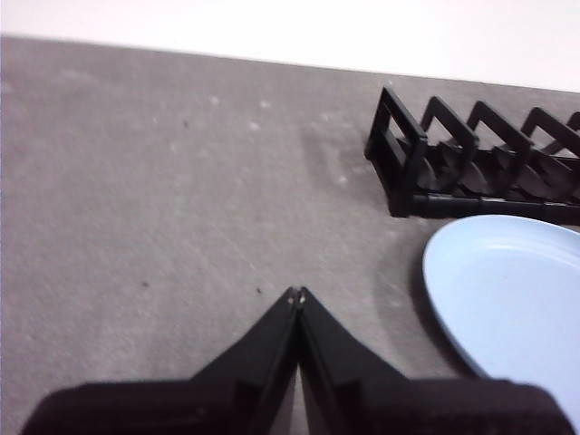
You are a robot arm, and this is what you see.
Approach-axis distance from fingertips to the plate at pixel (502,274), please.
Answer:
Approx. 6.6 in.
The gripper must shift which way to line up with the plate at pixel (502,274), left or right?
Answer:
Right.
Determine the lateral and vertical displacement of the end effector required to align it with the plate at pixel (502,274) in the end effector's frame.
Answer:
6.2 in to the right and 3.1 in down.
